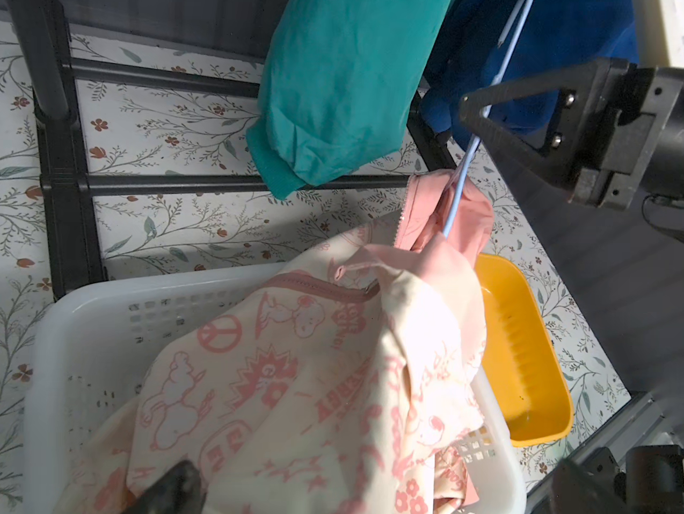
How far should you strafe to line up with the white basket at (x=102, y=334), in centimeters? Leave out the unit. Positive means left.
+19

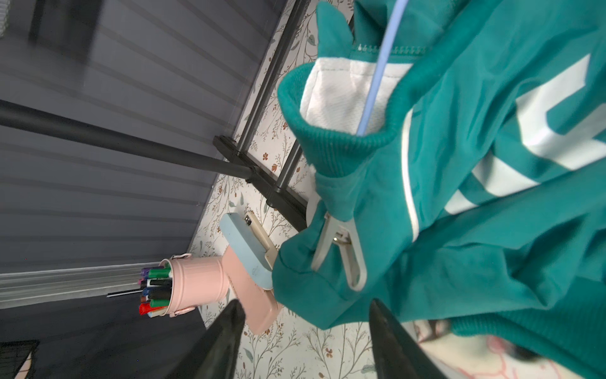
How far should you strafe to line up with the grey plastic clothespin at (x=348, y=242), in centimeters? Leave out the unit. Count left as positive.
-3

